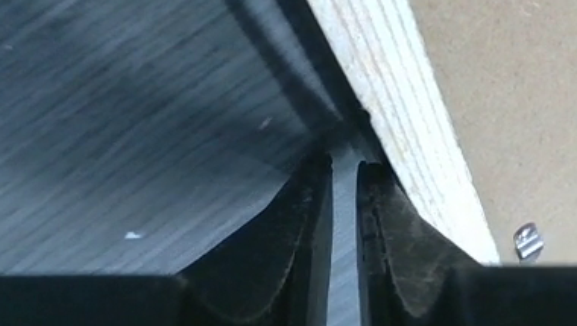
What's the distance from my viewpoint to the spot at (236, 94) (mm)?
about 127 mm
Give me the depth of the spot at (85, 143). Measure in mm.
about 121 mm
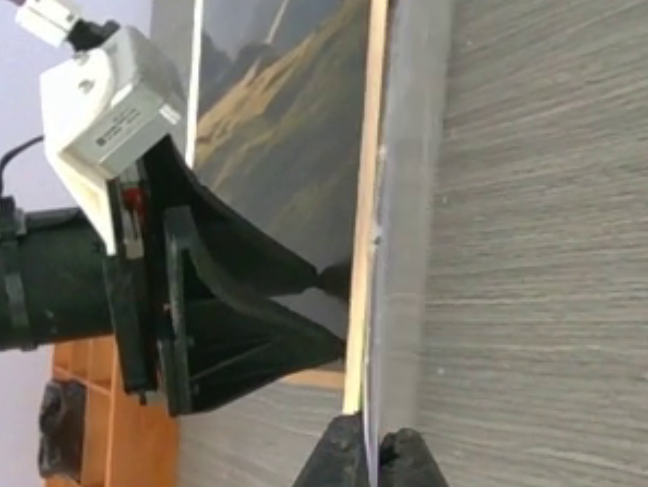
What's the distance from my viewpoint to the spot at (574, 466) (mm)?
about 298 mm
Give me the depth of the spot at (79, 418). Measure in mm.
about 757 mm
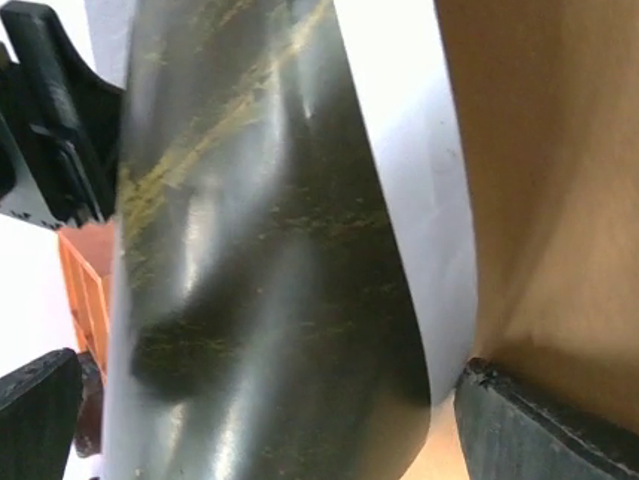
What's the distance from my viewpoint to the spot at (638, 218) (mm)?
about 111 mm
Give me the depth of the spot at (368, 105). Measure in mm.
about 100 mm
